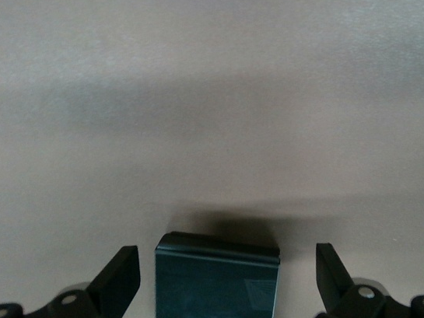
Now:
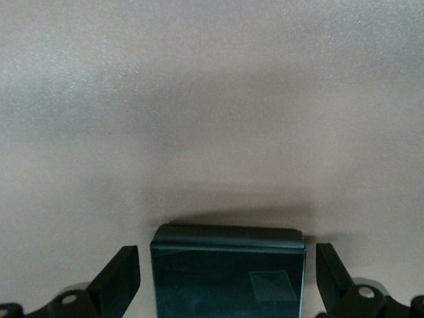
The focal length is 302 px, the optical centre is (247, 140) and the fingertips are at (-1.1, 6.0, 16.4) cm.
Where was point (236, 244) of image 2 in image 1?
[225, 255]
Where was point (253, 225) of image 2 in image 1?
[241, 241]
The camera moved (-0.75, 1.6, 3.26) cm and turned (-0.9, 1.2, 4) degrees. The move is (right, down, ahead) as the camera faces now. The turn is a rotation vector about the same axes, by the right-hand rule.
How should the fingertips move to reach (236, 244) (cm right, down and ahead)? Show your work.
Match in image 1: (225, 255)
Lens distortion: small
Without the rotation = (225, 255) rotated by (0.9, -1.2, -4) degrees = (227, 251)
Shift in x = 227 - 236 = -9 px, too small to triangulate
Depth ≈ 13.6 cm
Right of the camera = (x - centre x) · depth / focal length = (236 - 247) · 13.6 / 302 = -0.5 cm
Down from the camera = (y - centre y) · depth / focal length = (244 - 140) · 13.6 / 302 = 4.7 cm
From the fingertips = (right, down, depth) - fingertips = (-0.5, 4.7, 13.6) - (-1.1, 6.0, 16.4) = (0.6, -1.3, -2.8) cm
Would closing now pinch that exact spot? maybe
